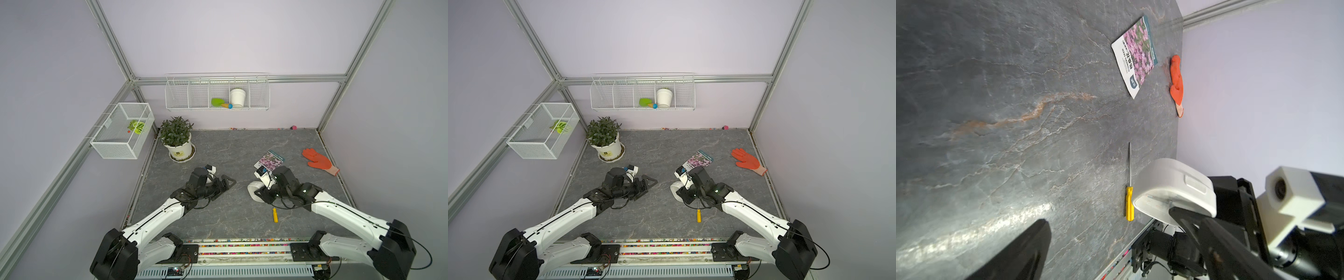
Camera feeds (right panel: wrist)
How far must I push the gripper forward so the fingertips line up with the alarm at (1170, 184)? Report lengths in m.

0.051 metres

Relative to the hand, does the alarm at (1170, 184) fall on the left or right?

Right

